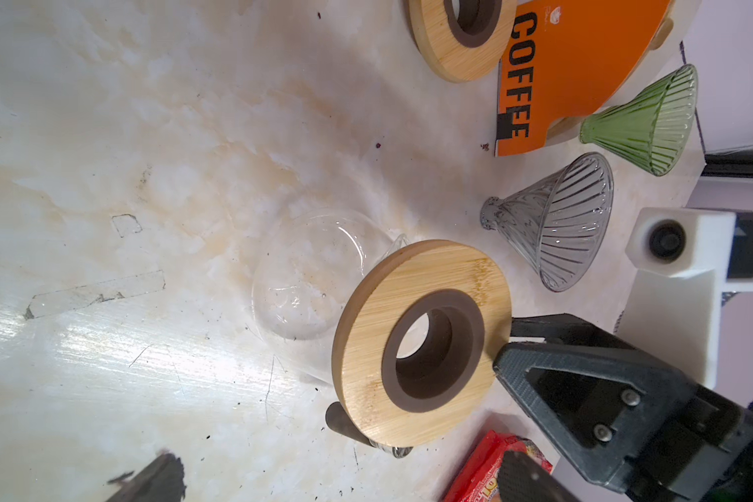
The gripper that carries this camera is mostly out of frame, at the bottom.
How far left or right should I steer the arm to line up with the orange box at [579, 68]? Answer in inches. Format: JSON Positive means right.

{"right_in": 7.3}

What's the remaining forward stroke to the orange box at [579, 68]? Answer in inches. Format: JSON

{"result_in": 9.0}

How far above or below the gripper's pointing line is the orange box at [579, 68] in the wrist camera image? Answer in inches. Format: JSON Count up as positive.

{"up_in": 4.4}

